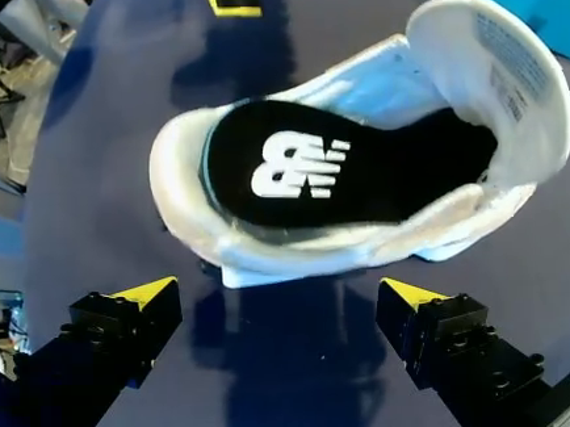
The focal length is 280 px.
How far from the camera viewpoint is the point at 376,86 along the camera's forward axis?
4.78 inches

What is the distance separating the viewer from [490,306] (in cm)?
17.8

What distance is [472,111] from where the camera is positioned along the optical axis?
0.362ft

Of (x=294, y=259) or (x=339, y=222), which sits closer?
(x=294, y=259)

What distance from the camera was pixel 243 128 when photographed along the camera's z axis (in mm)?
108

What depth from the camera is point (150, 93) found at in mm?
228

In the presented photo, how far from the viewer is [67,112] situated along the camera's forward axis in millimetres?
230

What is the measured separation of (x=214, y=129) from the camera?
10.1 cm

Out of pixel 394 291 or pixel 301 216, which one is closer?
pixel 394 291

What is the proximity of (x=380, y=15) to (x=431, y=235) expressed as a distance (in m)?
0.280

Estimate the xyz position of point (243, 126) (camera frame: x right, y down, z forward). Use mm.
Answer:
(-17, -35, 108)

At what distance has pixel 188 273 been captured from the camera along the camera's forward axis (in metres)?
0.194

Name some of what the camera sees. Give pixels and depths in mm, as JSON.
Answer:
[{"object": "shoe", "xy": [473, 76], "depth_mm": 86}, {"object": "black insole", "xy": [302, 168], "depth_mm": 126}]

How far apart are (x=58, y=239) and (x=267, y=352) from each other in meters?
0.217

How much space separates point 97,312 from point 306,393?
0.166 metres

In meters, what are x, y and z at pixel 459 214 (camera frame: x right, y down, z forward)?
(0.069, 0.002, 0.094)

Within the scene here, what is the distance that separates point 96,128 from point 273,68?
0.188 meters

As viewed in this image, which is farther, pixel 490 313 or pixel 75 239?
pixel 75 239
